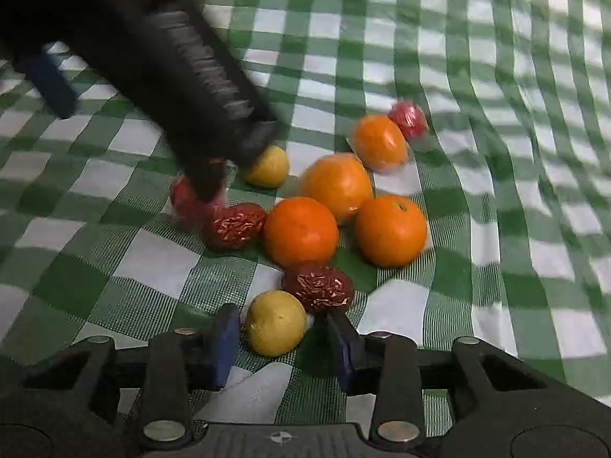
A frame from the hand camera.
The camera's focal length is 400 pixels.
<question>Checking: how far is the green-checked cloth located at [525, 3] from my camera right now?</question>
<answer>373 mm</answer>
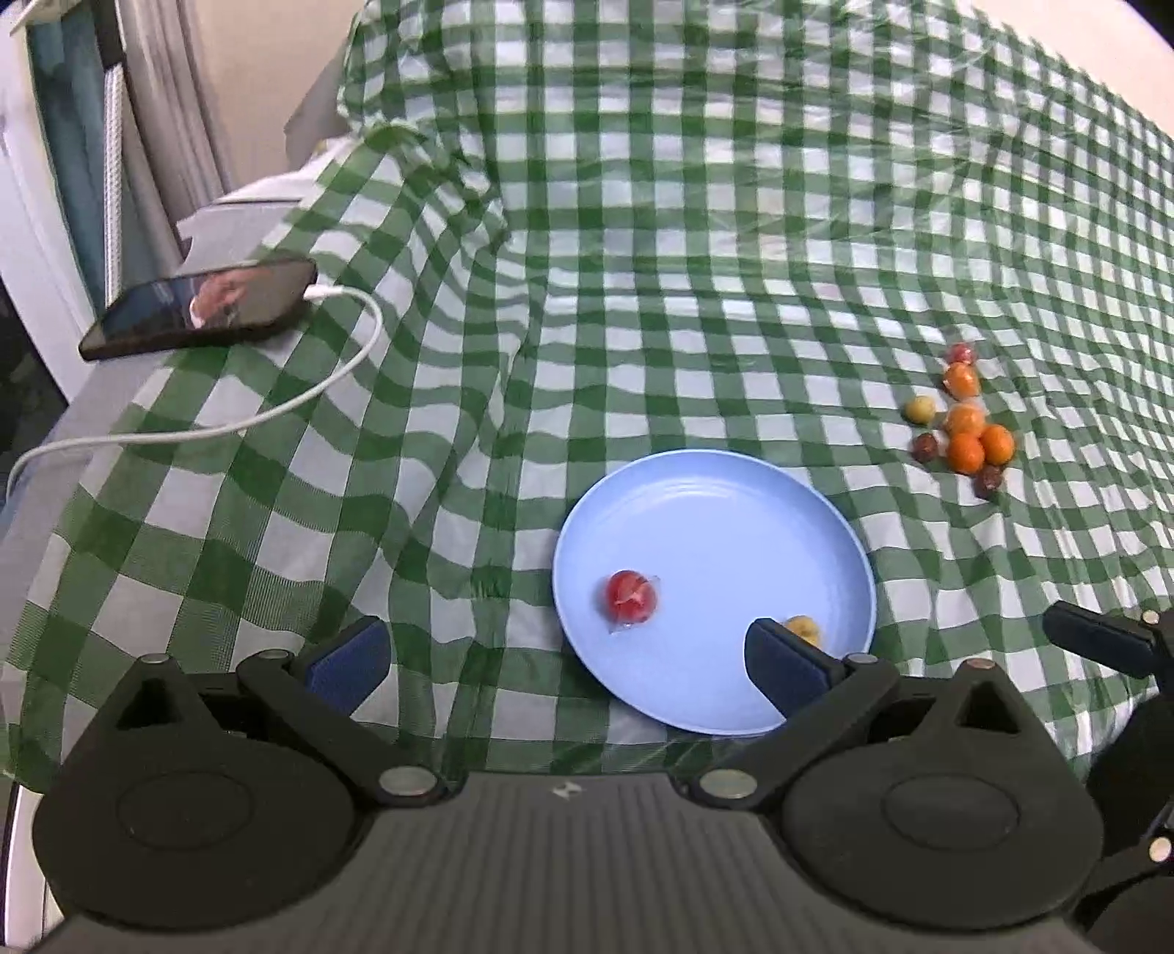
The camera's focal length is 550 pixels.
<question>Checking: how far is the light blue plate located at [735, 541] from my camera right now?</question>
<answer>348 mm</answer>
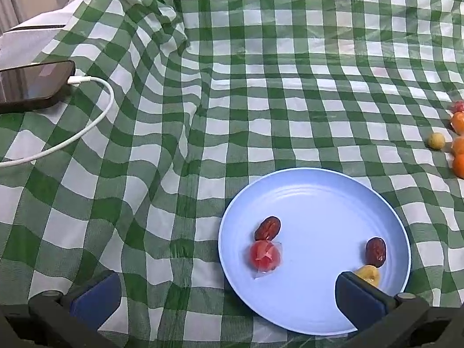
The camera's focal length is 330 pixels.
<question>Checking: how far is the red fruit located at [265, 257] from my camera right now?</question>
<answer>303 mm</answer>
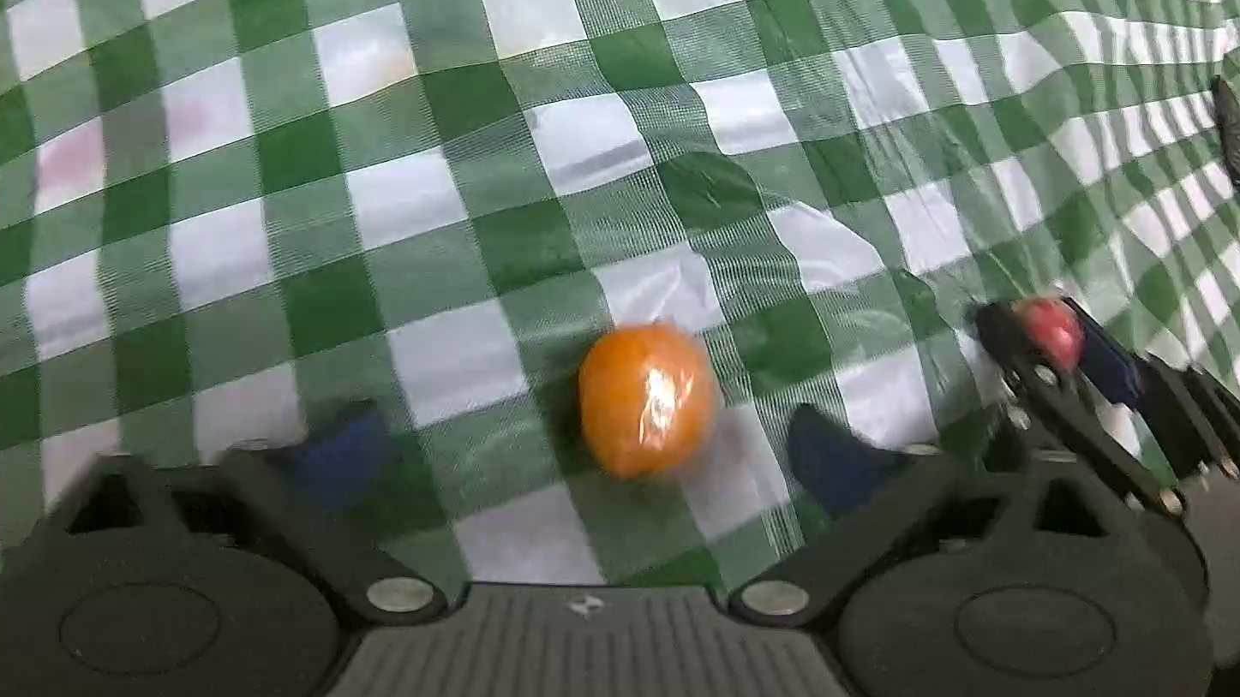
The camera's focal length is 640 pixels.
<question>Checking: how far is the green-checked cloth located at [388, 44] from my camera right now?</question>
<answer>208 mm</answer>
